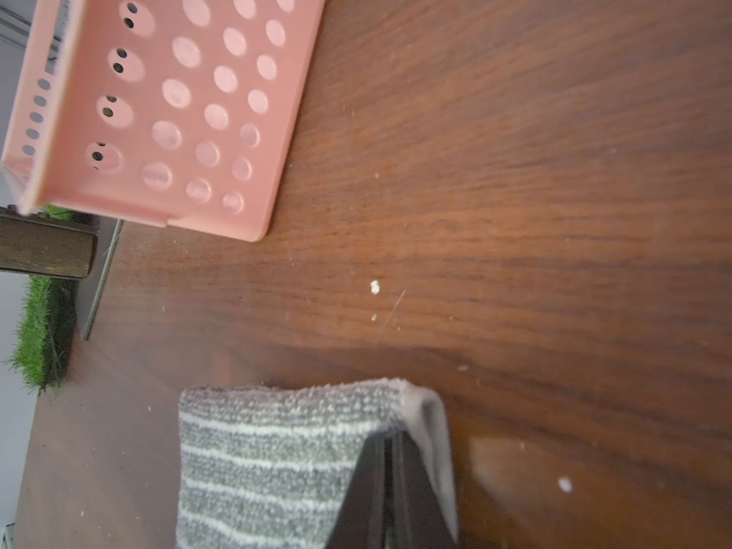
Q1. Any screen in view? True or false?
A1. false

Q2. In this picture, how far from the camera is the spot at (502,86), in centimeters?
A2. 9.9 cm

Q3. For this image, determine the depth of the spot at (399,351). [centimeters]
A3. 11.1 cm

